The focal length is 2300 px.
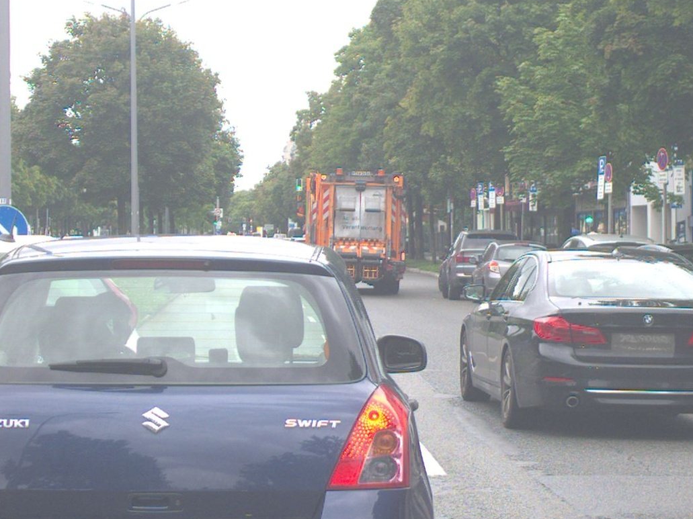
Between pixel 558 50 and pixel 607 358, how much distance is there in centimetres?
4249

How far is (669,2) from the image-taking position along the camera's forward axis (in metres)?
40.6

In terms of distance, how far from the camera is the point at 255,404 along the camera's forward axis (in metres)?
6.79

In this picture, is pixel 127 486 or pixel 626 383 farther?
pixel 626 383

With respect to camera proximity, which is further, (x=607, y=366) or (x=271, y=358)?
(x=607, y=366)

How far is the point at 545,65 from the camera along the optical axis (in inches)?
2150

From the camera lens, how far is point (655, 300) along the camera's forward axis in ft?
56.4

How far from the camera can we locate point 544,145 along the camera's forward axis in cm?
5468

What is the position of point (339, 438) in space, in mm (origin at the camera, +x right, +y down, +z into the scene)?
(-22, 519, 6744)

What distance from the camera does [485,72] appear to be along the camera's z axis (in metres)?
62.7

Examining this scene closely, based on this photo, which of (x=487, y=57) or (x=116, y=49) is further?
(x=116, y=49)

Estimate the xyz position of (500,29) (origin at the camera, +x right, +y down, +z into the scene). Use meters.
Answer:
(3.92, -5.82, 58.75)

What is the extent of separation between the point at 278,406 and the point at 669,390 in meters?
10.4

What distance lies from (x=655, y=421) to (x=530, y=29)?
42.3m

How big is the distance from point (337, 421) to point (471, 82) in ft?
185

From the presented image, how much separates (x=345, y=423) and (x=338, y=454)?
0.30 feet

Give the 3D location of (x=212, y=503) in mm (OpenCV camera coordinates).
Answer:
(-389, 707, 6680)

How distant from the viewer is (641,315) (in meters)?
16.5

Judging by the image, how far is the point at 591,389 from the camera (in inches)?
663

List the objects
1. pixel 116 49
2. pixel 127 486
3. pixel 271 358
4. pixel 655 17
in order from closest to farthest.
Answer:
pixel 127 486, pixel 271 358, pixel 655 17, pixel 116 49

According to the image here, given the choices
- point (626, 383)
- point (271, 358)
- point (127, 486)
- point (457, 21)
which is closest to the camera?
point (127, 486)

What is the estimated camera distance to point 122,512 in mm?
6649

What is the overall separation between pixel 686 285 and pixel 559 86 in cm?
3812
